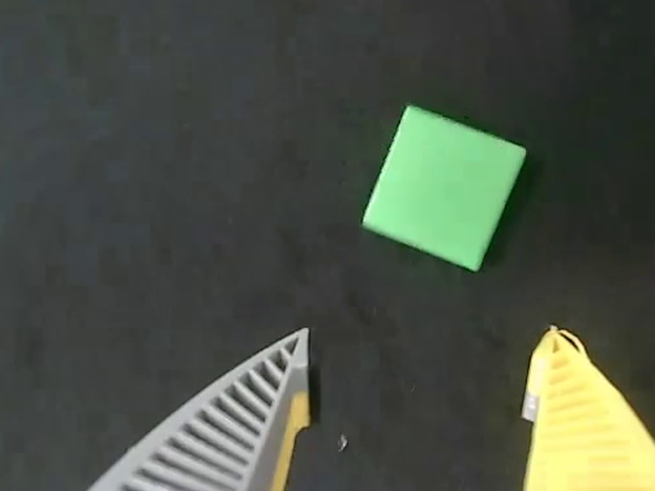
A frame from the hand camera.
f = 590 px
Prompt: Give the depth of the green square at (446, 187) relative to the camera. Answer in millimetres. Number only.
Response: 159

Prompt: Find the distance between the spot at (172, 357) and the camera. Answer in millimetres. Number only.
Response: 192

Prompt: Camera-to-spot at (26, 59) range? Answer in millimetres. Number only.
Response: 200

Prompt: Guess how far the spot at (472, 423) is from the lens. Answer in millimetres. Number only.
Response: 169

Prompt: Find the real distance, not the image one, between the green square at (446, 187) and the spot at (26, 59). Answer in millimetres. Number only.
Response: 144

